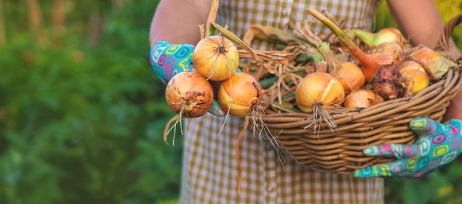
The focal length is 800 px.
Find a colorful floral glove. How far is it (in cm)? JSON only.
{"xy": [175, 64], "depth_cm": 125.8}
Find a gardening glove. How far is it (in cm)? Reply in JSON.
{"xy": [419, 153], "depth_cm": 134.2}
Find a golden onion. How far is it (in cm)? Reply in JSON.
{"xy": [318, 91], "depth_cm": 128.9}
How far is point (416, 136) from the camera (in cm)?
136.5
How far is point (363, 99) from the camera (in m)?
1.31
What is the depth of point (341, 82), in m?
1.35
